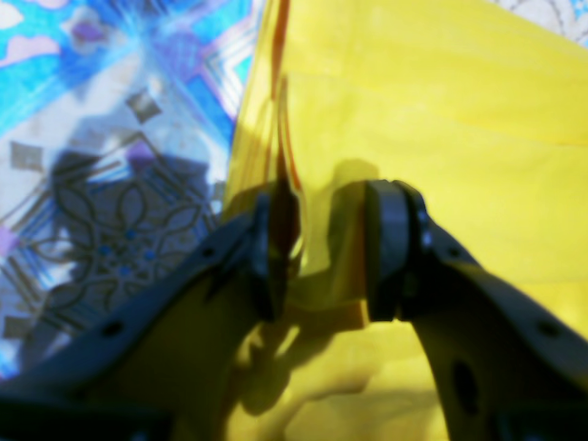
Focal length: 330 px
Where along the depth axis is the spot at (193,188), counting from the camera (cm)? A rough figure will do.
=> 11 centimeters
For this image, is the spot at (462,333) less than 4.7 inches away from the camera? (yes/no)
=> Yes
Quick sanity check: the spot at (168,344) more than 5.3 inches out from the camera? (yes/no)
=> No
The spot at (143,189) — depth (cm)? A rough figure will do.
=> 11 centimeters
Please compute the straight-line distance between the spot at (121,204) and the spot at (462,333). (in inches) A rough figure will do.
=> 4 inches
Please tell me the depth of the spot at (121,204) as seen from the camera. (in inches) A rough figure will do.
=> 4 inches
